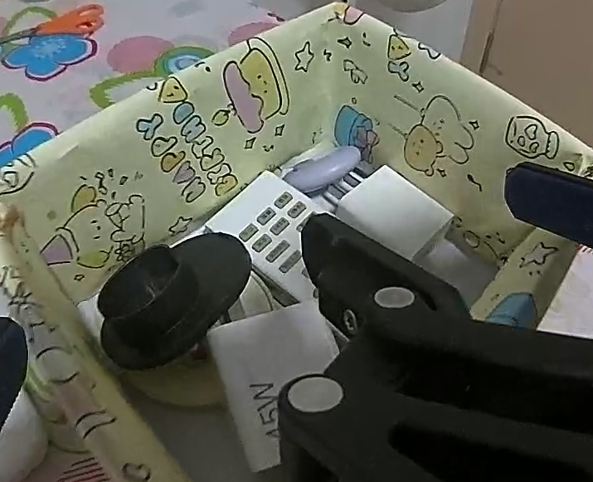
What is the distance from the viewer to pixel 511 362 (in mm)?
72

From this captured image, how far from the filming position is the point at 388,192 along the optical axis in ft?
0.81

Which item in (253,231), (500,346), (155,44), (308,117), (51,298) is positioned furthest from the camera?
(155,44)

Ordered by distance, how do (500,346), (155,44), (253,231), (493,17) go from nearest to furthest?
(500,346) < (253,231) < (155,44) < (493,17)

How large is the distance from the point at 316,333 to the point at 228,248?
0.176 ft

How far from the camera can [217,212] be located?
0.25 m

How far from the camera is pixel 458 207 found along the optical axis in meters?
0.24

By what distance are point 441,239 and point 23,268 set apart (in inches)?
7.74

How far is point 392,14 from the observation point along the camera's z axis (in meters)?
1.03

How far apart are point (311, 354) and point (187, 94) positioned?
0.11 metres

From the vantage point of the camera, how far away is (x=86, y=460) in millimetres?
194

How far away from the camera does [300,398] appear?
0.07m

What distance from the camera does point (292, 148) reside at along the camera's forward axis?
0.26 meters

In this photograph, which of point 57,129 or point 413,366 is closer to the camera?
point 413,366

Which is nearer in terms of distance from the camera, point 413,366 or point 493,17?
point 413,366

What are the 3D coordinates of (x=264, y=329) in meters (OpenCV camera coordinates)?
(-0.011, 0.033, 0.187)

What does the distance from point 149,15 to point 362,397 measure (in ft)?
1.38

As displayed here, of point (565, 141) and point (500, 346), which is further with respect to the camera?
point (565, 141)

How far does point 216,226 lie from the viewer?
9.34 inches

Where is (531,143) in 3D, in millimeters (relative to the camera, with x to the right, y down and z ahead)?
(98, -37, 193)

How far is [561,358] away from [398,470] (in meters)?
0.03

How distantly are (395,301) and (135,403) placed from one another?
0.15 meters

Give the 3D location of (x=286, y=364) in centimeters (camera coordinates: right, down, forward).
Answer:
(-0.3, 4.5, 18.2)
